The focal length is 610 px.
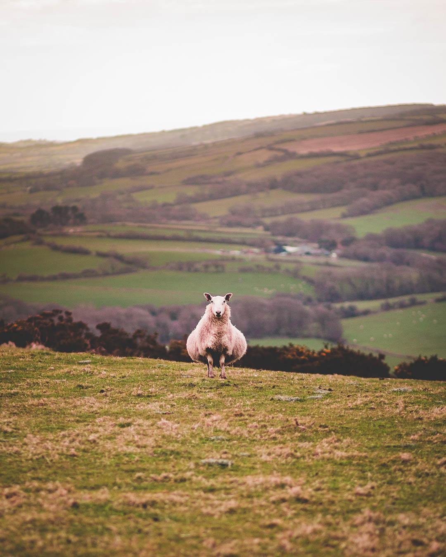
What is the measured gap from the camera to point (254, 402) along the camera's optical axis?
663 inches

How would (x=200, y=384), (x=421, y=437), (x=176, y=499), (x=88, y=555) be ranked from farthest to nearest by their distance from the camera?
(x=200, y=384), (x=421, y=437), (x=176, y=499), (x=88, y=555)

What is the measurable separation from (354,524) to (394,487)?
1.84 meters

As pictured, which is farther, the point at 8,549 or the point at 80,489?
the point at 80,489

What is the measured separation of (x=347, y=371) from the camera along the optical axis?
31.3 m

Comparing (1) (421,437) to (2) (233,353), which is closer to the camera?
(1) (421,437)

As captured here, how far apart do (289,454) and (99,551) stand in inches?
203

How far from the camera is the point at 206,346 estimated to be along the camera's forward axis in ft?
63.6

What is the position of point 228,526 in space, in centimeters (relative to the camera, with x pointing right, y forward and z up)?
(8, 919, -375)

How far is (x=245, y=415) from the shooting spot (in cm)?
1530

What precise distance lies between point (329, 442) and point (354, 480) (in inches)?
86.3

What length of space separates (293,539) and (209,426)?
5.52 meters

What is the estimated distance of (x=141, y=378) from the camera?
65.2 ft

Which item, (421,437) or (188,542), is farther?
(421,437)

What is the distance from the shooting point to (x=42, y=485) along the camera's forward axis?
1054 cm

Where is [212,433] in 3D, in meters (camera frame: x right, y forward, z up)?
(-0.24, 13.72, -3.49)

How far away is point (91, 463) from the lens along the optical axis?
11.8m

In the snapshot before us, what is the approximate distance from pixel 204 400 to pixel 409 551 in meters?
8.79

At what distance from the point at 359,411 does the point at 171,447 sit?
19.6 feet

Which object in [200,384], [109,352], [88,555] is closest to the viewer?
[88,555]

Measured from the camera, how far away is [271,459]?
39.9ft

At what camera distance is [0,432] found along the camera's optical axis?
1340cm

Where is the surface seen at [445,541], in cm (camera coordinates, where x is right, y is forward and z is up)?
(323, 881, -382)
